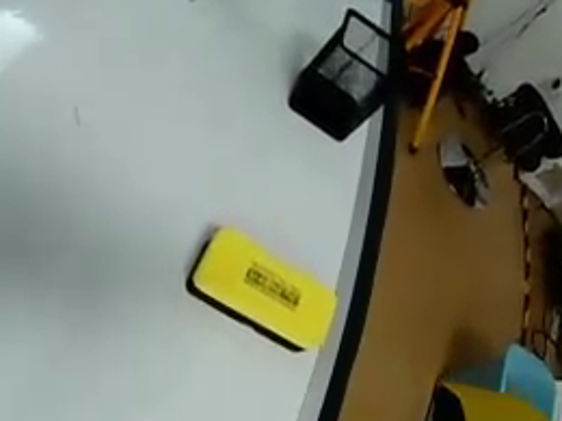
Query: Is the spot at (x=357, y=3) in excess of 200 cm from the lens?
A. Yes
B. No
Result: B
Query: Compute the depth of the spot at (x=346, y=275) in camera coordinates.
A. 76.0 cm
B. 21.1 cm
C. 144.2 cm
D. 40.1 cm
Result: D
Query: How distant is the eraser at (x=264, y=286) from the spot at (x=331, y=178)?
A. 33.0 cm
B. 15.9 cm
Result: B
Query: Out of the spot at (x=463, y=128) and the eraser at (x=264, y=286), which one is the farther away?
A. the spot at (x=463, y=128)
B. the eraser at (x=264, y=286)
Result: A
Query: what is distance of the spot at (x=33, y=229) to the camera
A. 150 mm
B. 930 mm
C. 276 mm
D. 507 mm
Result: C
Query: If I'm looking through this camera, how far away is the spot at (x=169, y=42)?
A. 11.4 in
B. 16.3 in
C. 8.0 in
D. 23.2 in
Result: B
